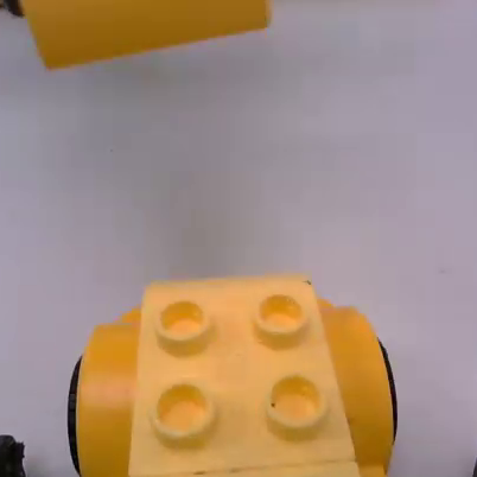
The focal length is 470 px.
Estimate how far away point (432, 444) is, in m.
0.107
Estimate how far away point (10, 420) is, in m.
0.110
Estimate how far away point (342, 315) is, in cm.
9.2
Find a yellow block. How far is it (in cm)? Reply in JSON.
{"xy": [239, 392], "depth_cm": 7.1}
